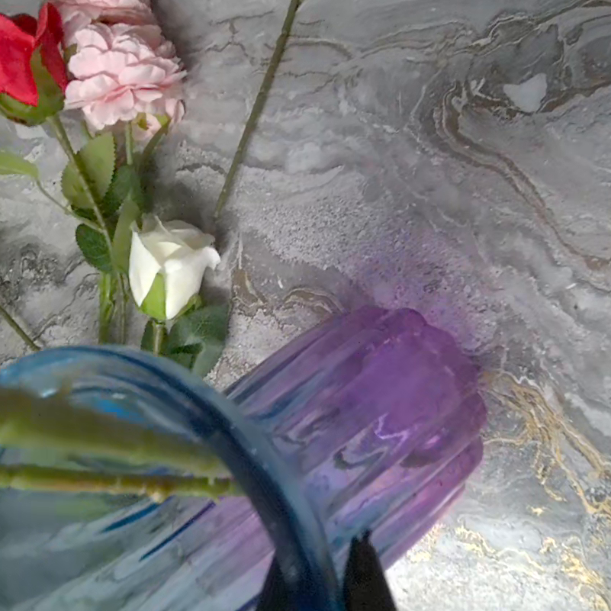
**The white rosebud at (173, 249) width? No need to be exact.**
5 centimetres

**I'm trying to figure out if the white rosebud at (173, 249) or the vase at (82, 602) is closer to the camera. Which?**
the vase

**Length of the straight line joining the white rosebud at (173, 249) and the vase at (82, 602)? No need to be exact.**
20 centimetres

